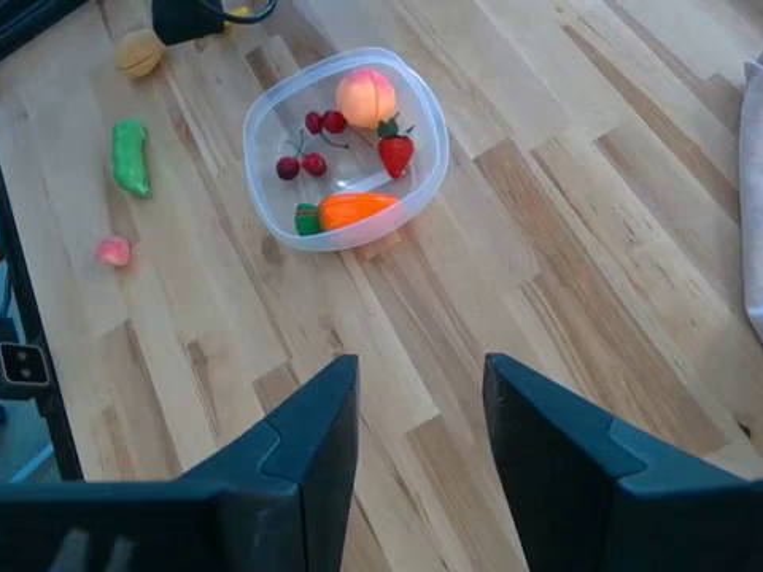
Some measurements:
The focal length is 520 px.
teleop check: sideways distance from claw to the orange carrot at (356, 207)? Roughly is fine.
3 centimetres to the left
How far forward of the tool tip is the orange carrot at (356, 207), along the tool axis? Roughly is fine.
34 centimetres
